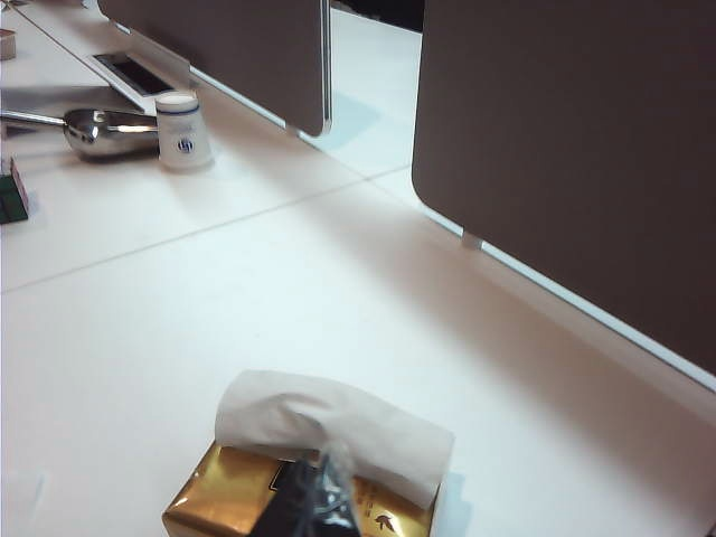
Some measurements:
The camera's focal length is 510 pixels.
* **fingertip plane to the box at <229, 489>:** 104 millimeters.
* **wrist-cam vertical offset from the gripper axis to the box at <229, 489>:** Down 157 millimeters.
* **L/R offset from the jaws to the box at <229, 489>:** Left 64 millimeters.
